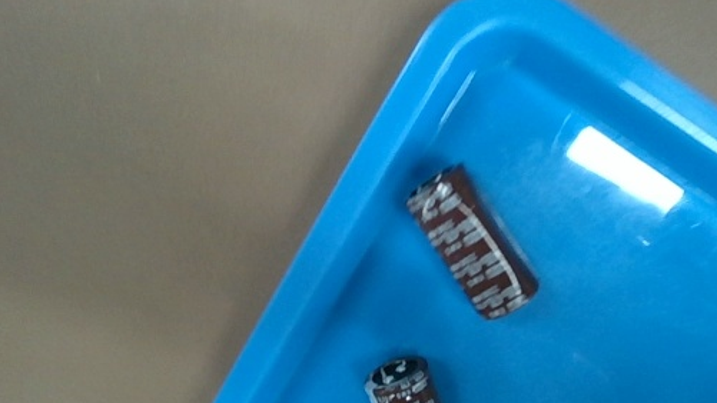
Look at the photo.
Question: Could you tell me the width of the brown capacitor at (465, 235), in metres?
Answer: 0.025

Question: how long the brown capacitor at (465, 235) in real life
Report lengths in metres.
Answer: 0.061

